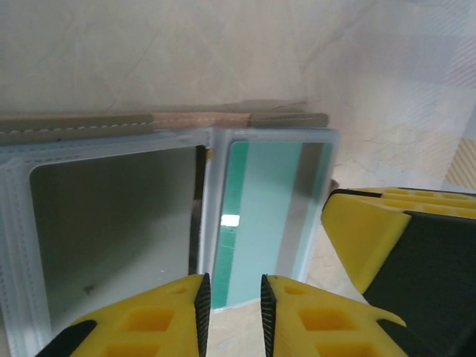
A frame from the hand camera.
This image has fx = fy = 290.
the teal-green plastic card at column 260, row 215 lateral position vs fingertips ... Right 1.2 centimeters
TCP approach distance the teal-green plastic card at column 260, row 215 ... 4.6 centimeters
